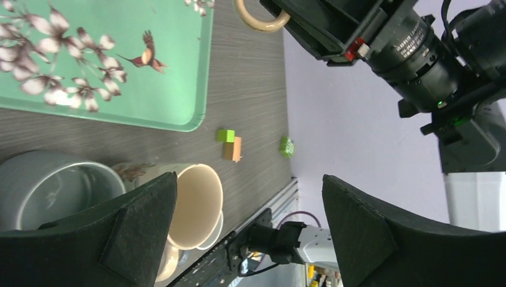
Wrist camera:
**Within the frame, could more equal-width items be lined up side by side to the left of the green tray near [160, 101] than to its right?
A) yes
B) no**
B

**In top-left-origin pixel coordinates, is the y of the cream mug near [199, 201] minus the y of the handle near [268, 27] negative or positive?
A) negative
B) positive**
B

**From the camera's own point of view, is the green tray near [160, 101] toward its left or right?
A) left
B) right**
A

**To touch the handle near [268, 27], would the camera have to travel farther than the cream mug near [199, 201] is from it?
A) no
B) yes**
A

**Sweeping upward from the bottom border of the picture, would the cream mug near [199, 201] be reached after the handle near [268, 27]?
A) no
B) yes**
A

